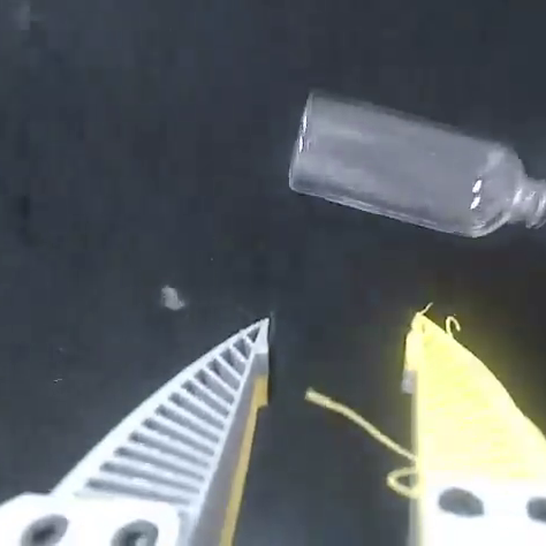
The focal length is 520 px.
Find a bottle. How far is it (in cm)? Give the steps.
Location: (364, 157)
Endpoints: (412, 223), (438, 125)
Apparent size = √((438 − 412)² + (223 − 125)²) = 101 px
Actual size ≈ 4.4 cm
Depth = focal length × actual size ÷ apparent size = 520 × 4.4 ÷ 101 = 22.7 cm
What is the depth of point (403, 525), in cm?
22.2
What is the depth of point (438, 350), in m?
0.119
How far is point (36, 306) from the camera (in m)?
0.226
